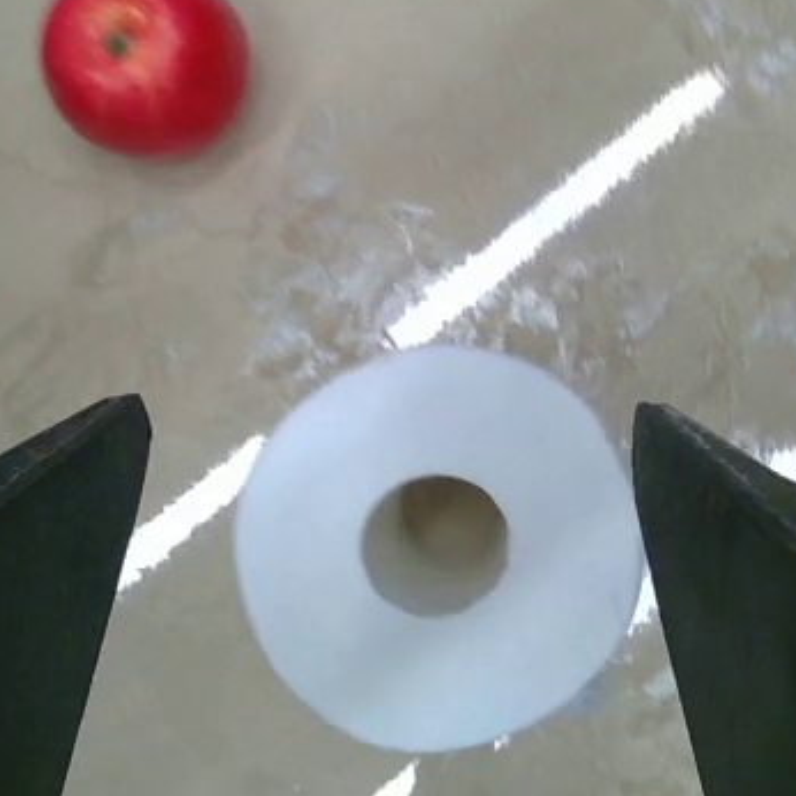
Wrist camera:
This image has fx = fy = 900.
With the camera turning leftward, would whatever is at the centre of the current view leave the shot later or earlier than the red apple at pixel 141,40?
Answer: earlier
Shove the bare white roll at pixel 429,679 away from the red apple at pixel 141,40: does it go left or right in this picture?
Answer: right
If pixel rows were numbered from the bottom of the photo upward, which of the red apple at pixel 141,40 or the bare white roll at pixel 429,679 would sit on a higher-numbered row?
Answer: the red apple
